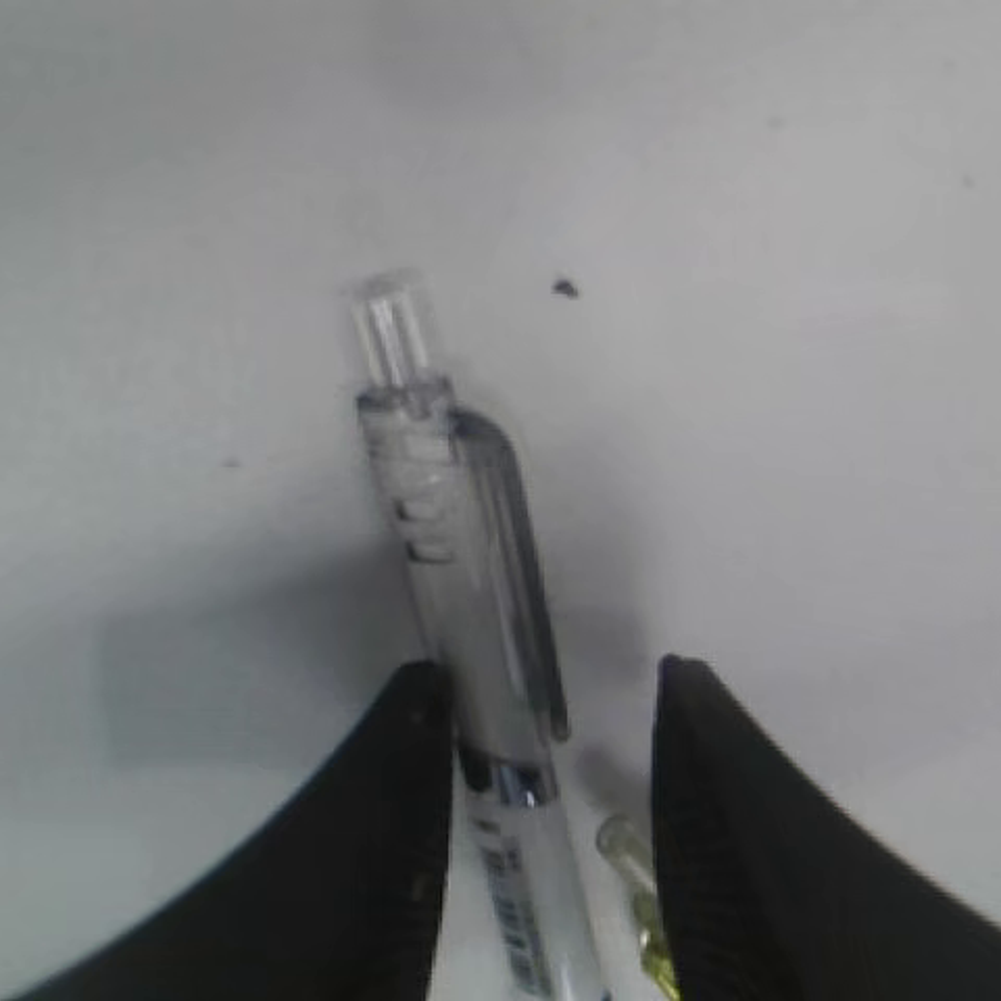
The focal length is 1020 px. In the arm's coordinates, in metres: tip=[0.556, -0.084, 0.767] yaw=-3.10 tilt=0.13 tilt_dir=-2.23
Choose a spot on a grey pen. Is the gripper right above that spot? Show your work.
Grey pen: at (443, 464)
Where the gripper would land: (553, 730)
Error right in the picture ~ -0.013 m
Error up in the picture ~ 0.032 m
Picture right, in the arm's axes = (cos(yaw), sin(yaw)) = (cos(-3.10), sin(-3.10)) = (-0.999, -0.042)
Picture up, in the arm's axes = (-sin(yaw), cos(yaw)) = (0.042, -0.999)
Move = error right * picture right + error up * picture up = -0.013 * (-0.999, -0.042) + 0.032 * (0.042, -0.999) = (0.014, -0.031) m
Goal = tip + move = (0.556, -0.084) + (0.014, -0.031) = (0.570, -0.115) m
Distance to move = sqrt(0.014**2 + (-0.031)**2) = 0.034 m
Lined up (within 0.02 m)? 0.034 >= 0.02, so no
